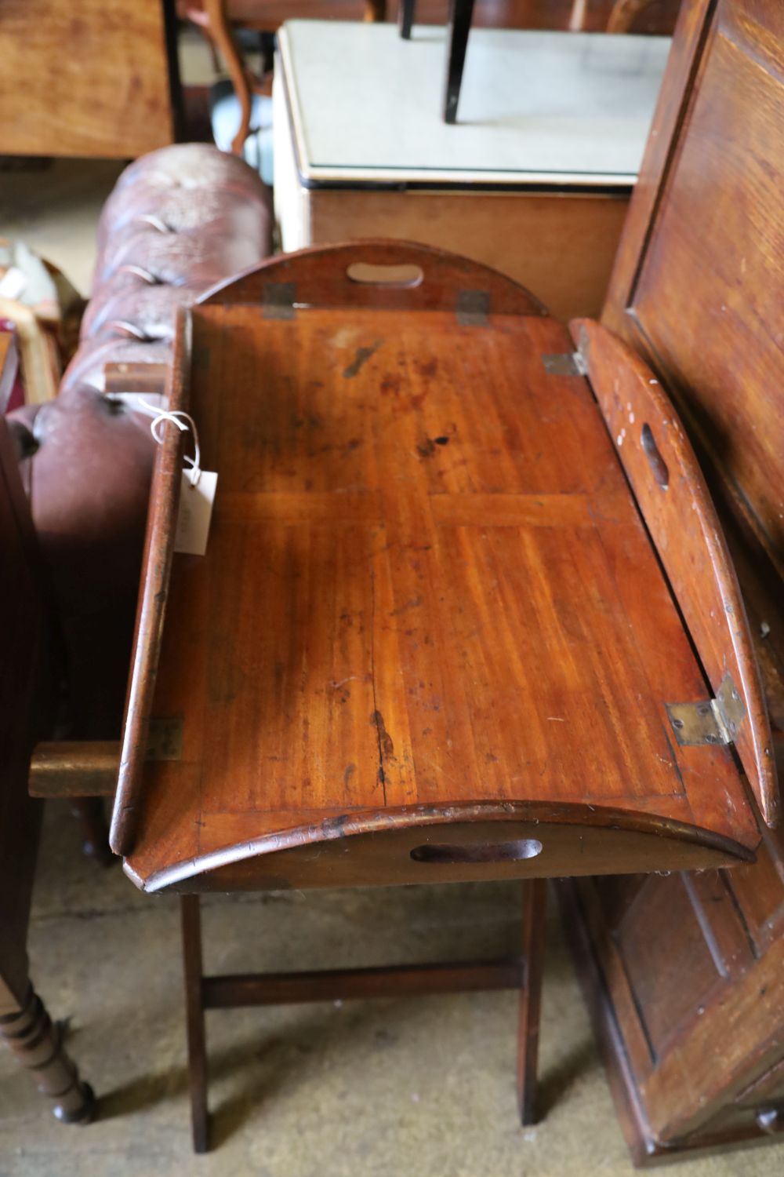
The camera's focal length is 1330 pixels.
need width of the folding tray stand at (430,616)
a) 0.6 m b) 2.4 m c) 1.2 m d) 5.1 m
a

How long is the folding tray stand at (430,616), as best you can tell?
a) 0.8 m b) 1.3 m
a

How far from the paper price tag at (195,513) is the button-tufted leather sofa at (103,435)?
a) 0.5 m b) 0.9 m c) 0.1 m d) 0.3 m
a

